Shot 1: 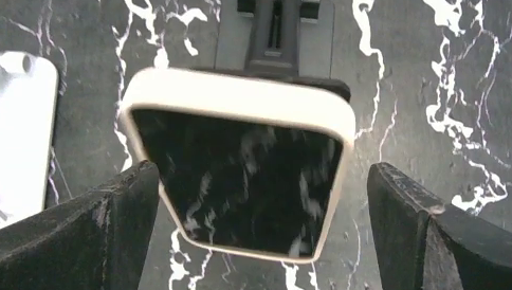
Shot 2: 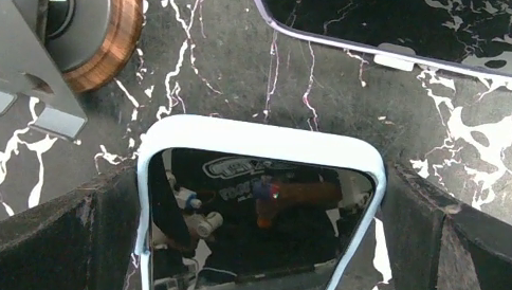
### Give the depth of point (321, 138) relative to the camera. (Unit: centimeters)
13.3

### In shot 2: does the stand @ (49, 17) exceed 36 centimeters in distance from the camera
No

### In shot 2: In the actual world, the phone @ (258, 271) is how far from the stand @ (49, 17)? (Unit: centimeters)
15.7

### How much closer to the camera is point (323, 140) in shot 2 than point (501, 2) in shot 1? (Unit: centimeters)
15.2

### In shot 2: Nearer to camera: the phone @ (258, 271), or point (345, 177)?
point (345, 177)

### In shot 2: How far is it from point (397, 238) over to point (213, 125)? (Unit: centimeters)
6.0

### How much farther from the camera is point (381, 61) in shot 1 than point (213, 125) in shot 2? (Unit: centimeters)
14.8

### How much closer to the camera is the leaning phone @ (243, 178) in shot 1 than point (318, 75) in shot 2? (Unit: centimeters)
5.8

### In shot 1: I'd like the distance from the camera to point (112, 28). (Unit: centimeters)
28.7

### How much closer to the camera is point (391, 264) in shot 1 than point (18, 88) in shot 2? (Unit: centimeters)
11.5

